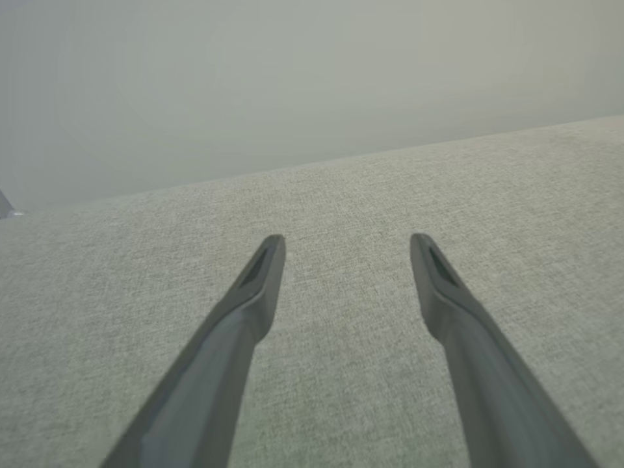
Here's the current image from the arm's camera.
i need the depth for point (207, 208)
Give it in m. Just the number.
0.232
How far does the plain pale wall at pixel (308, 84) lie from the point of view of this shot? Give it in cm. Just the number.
44.9
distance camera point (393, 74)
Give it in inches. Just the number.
17.9
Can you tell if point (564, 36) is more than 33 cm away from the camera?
yes
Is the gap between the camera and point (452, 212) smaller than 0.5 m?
yes
